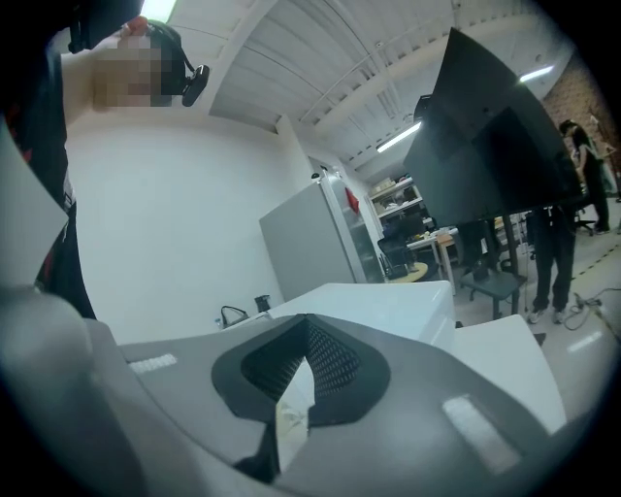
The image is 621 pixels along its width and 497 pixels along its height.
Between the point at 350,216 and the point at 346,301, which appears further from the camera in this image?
the point at 350,216

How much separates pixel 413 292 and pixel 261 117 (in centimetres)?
228.9

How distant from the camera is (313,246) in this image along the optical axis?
2.540 ft

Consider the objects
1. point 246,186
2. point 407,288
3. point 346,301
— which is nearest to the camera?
point 407,288

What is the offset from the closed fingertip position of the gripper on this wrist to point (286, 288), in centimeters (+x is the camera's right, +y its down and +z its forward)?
(-14.1, 22.6, 81.6)

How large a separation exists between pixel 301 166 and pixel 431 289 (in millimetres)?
1609

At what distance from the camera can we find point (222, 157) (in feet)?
3.44

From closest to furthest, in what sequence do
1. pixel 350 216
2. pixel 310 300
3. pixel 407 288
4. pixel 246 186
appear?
pixel 407 288
pixel 310 300
pixel 350 216
pixel 246 186

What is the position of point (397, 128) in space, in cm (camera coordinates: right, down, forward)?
(184.1, -246.0, 233.5)

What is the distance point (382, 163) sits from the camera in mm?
3000

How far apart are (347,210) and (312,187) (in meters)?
0.22

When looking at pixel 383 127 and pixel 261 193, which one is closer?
pixel 261 193

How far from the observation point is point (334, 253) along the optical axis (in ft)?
2.34

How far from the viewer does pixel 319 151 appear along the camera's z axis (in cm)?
174.5

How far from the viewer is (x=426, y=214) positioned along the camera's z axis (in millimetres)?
2519

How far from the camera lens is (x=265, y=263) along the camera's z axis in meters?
1.05

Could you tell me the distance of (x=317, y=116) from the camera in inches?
69.42

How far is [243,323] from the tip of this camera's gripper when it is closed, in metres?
0.44

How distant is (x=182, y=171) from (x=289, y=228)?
907mm

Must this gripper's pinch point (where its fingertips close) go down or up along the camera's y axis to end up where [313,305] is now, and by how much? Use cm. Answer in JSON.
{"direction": "down", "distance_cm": 11.5}

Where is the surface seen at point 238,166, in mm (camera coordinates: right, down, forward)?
(-630, -699, 1134)

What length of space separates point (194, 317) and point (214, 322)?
0.12 m

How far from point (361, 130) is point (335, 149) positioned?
624 mm

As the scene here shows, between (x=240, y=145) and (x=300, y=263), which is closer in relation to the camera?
(x=300, y=263)

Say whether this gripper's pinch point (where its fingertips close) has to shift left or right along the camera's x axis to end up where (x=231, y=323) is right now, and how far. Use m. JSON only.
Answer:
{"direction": "left", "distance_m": 0.437}

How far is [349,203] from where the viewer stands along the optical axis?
0.84 meters

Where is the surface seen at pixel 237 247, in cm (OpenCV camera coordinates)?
(-49.5, 1.0, 94.7)
